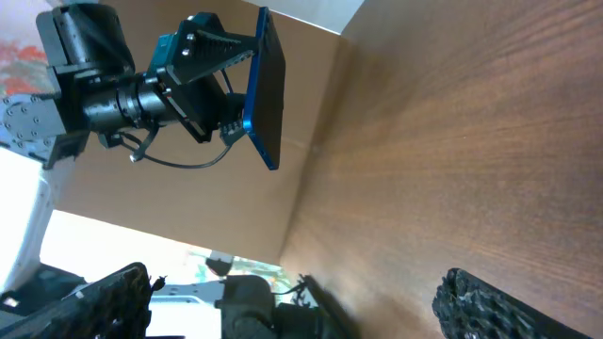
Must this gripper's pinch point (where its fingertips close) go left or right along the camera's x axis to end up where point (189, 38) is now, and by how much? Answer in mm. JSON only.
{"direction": "left", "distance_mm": 98}

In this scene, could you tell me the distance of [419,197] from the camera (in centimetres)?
34.2

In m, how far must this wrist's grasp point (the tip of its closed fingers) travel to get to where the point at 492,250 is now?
0.203

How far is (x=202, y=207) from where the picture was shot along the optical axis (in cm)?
96.3

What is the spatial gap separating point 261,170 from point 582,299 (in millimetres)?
876

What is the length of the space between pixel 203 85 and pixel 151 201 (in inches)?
28.89

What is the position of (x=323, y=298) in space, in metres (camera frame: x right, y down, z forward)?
(0.043, 0.227, 0.530)

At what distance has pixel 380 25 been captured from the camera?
652 millimetres

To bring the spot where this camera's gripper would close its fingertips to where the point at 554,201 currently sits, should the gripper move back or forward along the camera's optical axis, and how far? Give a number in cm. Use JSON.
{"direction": "forward", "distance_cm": 10.3}

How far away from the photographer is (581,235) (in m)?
0.177

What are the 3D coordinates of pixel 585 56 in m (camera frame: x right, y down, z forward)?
(0.193, -0.076, 0.205)

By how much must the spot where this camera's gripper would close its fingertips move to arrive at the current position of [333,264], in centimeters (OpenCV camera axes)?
(6.0, 13.2, 43.8)

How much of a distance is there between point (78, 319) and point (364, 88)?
25.08 inches

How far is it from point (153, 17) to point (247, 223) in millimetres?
720

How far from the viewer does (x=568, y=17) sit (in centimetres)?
22.6

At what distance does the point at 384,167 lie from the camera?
447mm

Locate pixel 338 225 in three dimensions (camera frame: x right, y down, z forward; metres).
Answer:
(0.072, 0.104, 0.558)

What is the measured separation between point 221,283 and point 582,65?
0.437 metres

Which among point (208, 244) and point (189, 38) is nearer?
point (189, 38)

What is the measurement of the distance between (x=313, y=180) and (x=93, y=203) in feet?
2.187

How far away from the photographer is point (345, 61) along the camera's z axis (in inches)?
34.05

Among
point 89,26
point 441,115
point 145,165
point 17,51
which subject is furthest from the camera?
point 17,51

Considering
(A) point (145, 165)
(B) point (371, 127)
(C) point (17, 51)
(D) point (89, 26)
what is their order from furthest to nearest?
(C) point (17, 51) → (A) point (145, 165) → (B) point (371, 127) → (D) point (89, 26)

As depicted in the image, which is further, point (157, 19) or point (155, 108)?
point (157, 19)

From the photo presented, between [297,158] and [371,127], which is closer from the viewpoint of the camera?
[371,127]

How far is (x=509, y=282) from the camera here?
212 mm

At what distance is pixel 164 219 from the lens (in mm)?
944
